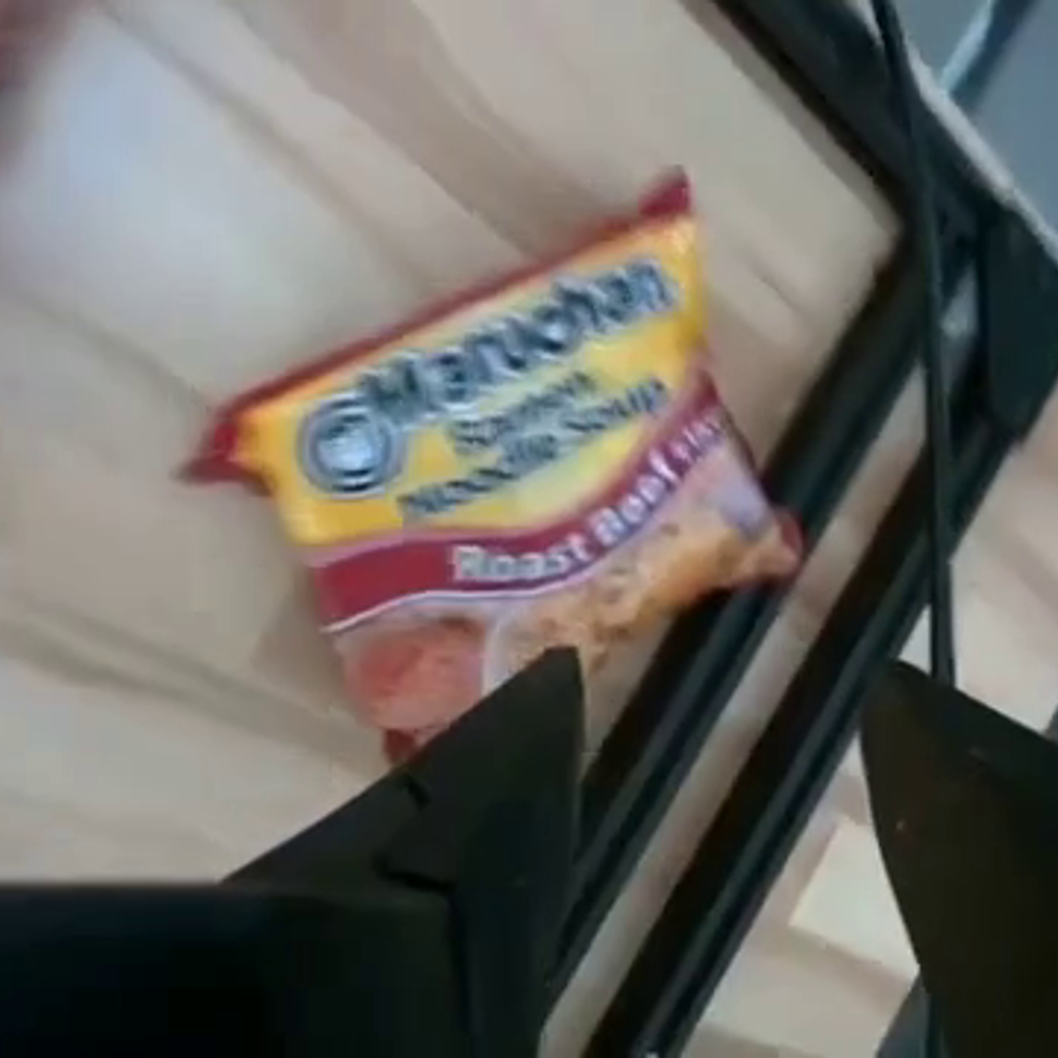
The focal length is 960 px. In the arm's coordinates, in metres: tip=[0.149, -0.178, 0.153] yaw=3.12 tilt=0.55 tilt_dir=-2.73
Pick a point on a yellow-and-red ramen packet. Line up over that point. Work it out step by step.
Yellow-and-red ramen packet: pixel (506, 486)
Where the gripper would land: (406, 548)
Error right in the picture ≈ 0.023 m
Error up in the picture ≈ 0.013 m
Picture right, in the arm's axes = (cos(yaw), sin(yaw)) = (cos(3.12), sin(3.12)) = (-1.000, 0.022)
Picture up, in the arm's axes = (-sin(yaw), cos(yaw)) = (-0.022, -1.000)
Move = error right × picture right + error up × picture up = 0.023 × (-1.000, 0.022) + 0.013 × (-0.022, -1.000) = (-0.023, -0.012) m
Target = tip + move = (0.149, -0.178) + (-0.023, -0.012) = (0.126, -0.190) m
Distance to move = √((-0.023)² + (-0.012)²) = 0.026 m
Lined up before moving (within 0.02 m)? 0.026 ≥ 0.02, so no
